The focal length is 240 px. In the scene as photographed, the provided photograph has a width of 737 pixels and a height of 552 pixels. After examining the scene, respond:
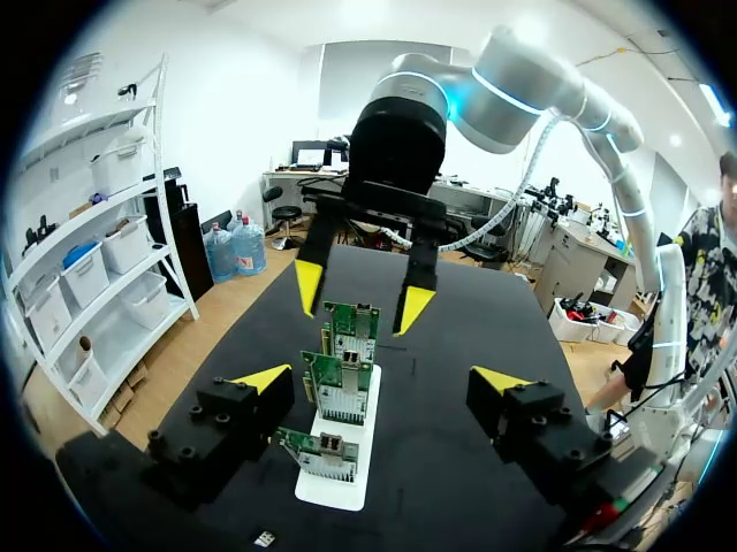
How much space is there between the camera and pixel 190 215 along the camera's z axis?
1.303 metres

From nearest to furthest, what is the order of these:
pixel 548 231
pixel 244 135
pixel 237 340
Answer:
pixel 237 340, pixel 244 135, pixel 548 231

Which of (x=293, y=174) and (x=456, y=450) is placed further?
(x=293, y=174)

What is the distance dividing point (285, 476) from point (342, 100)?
135.92 inches

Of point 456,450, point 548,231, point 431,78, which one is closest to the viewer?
point 431,78

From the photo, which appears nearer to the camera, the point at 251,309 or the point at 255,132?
the point at 251,309

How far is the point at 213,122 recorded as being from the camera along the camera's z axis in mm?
1428

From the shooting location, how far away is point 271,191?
2.181 m

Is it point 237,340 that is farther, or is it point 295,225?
point 295,225

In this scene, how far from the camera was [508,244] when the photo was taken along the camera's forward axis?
96.04 inches

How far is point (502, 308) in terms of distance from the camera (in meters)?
0.531

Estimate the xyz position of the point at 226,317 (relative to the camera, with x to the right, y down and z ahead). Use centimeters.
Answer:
(-105.3, 25.3, 141.3)

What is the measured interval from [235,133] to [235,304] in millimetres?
1677

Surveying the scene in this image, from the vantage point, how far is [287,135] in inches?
101.37

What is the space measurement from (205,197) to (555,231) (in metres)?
3.122

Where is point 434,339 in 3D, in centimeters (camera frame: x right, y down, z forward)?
(10.3, 11.0, 43.5)

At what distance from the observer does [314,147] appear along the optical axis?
8.970 ft

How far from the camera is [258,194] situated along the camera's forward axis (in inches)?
95.78

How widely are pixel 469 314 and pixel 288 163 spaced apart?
10.362ft

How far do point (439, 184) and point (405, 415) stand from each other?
2.340 metres

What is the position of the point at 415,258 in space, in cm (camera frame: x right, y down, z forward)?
(2.8, -1.8, 19.1)

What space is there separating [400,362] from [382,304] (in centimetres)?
15.8

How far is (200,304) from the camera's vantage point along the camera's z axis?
1.482 metres
